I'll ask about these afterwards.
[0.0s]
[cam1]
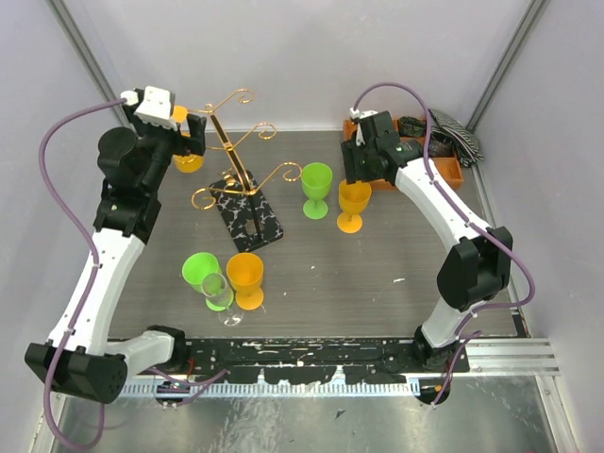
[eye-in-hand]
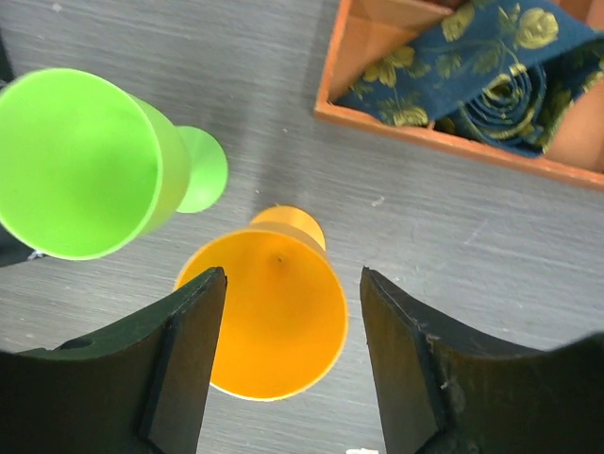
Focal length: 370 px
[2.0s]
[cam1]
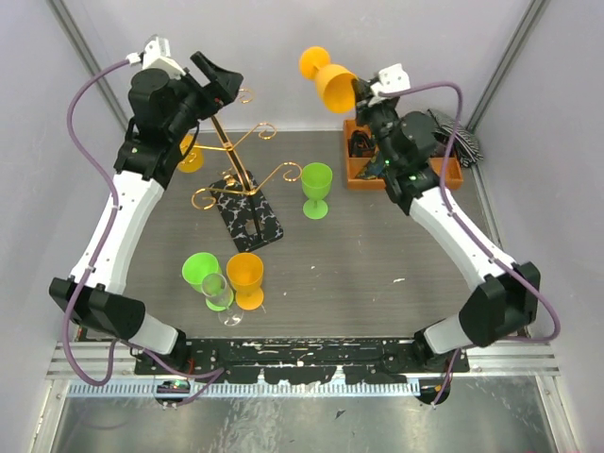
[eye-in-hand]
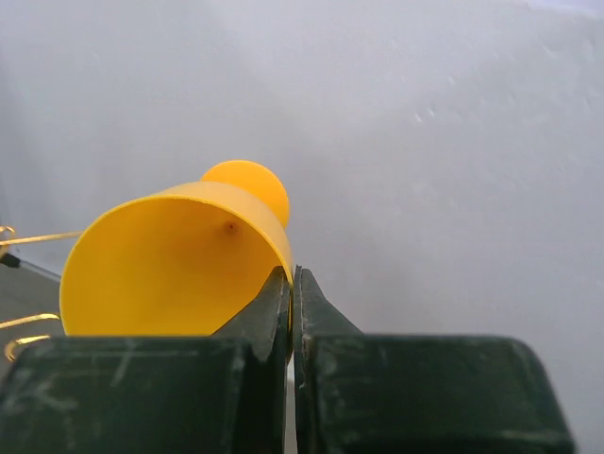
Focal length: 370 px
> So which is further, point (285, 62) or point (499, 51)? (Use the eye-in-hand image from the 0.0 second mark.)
point (285, 62)
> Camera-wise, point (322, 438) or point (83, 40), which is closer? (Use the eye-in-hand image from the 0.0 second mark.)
point (83, 40)
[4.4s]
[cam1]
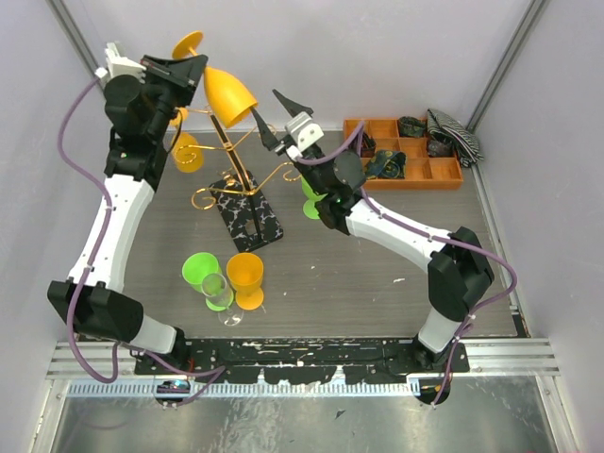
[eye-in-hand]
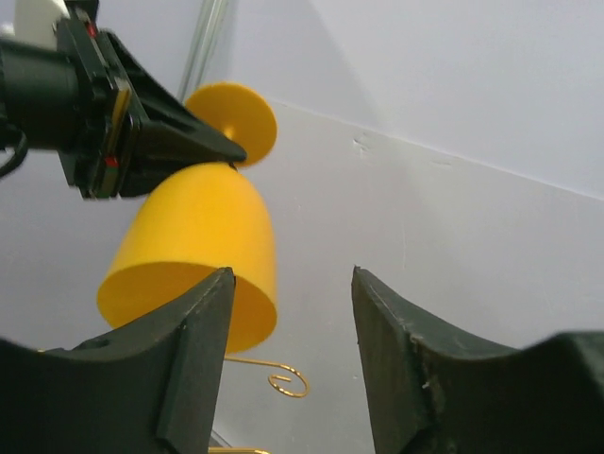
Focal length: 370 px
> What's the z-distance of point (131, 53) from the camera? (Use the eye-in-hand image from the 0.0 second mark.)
31.2cm
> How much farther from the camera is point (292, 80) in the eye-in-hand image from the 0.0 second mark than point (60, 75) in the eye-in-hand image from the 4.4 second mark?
12.3cm
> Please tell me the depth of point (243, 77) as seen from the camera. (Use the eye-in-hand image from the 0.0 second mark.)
31.4cm
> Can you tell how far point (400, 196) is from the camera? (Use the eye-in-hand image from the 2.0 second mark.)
45.7cm
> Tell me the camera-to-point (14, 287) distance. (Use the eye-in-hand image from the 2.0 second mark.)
70.2cm
